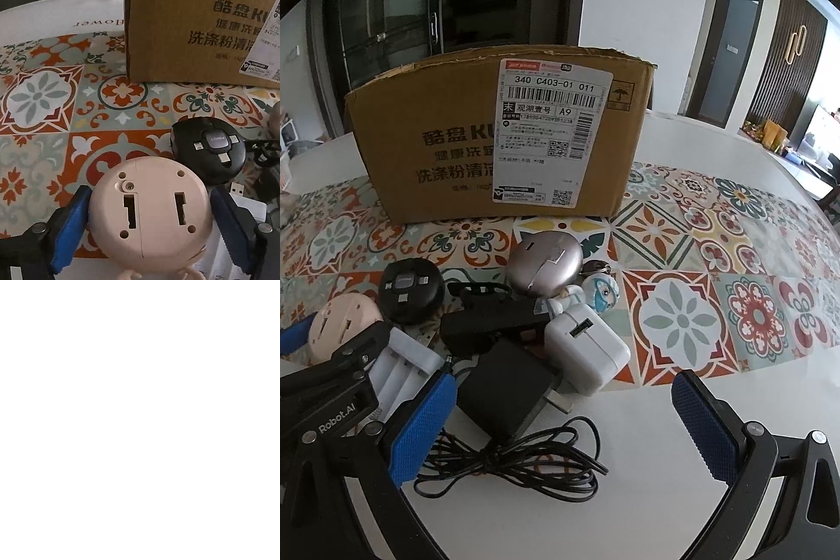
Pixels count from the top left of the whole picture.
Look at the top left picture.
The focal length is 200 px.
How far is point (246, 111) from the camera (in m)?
0.195
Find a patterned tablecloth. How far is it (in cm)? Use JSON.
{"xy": [24, 118], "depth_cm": 16.8}
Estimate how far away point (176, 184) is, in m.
0.108
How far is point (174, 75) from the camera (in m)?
0.193
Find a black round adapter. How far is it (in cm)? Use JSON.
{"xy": [209, 150], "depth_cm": 13.2}
